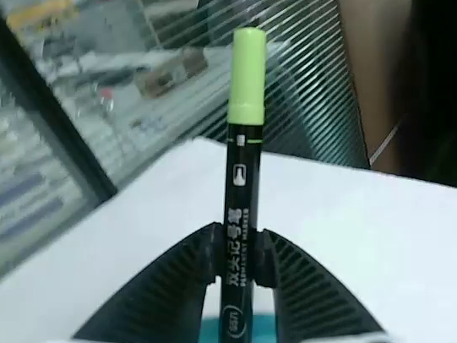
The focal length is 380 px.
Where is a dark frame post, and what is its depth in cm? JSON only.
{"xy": [47, 104], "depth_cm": 58.4}
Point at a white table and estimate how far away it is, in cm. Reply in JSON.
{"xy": [401, 247], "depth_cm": 38.6}
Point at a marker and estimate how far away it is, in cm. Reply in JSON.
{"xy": [239, 197], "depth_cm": 13.2}
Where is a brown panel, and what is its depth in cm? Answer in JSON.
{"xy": [372, 62], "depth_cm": 125.8}
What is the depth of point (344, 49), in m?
1.137
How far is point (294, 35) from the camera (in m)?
0.975
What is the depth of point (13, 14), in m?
0.540
